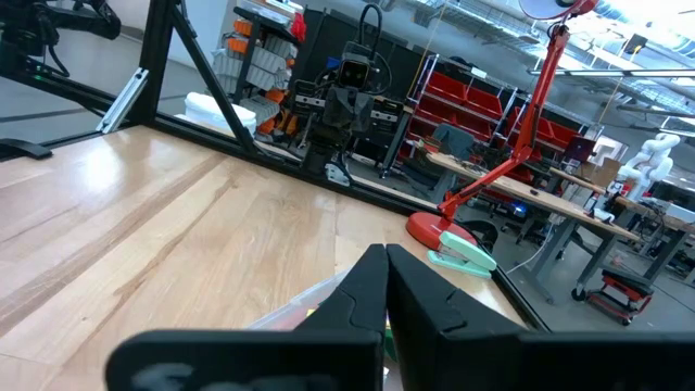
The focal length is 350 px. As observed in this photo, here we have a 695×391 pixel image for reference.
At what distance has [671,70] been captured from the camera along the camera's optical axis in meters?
4.13

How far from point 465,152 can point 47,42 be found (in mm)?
3174

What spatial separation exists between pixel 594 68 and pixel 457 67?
193.0cm

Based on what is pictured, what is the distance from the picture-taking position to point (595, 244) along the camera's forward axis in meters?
3.32

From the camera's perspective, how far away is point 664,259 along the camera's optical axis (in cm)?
306.1

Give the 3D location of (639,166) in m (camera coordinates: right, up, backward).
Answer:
(2.390, 0.256, -2.867)

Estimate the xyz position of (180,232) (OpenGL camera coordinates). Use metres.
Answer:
(-0.198, -0.041, -0.414)

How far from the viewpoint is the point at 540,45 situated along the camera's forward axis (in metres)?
4.58

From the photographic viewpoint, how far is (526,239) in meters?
4.20

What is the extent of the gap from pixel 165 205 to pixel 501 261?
3316mm

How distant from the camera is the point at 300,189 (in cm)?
69.4

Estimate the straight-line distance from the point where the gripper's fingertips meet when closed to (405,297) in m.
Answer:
0.03

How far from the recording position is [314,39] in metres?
3.34

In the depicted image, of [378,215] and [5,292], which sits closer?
[5,292]

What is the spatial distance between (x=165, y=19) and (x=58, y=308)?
0.56 m

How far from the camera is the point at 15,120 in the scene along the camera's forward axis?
233.5 cm

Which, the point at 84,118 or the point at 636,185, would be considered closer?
the point at 84,118

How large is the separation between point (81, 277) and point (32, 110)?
3209 mm

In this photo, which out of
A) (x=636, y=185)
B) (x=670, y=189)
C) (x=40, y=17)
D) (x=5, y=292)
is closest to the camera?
(x=5, y=292)

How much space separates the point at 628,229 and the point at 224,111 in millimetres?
3502

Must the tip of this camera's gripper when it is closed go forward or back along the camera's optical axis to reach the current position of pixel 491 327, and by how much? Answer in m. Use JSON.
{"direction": "back", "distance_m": 0.051}

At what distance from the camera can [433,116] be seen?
435.7cm

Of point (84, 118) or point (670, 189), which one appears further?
point (670, 189)

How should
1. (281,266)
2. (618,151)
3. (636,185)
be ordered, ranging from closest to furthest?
(281,266)
(636,185)
(618,151)

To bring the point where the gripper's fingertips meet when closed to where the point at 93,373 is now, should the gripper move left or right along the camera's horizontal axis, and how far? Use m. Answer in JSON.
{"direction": "left", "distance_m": 0.181}

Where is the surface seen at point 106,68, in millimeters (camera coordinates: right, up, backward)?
(-2575, 1372, -3708)

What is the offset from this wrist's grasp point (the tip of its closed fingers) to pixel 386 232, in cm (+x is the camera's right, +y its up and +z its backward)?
(5.8, -4.7, -54.5)
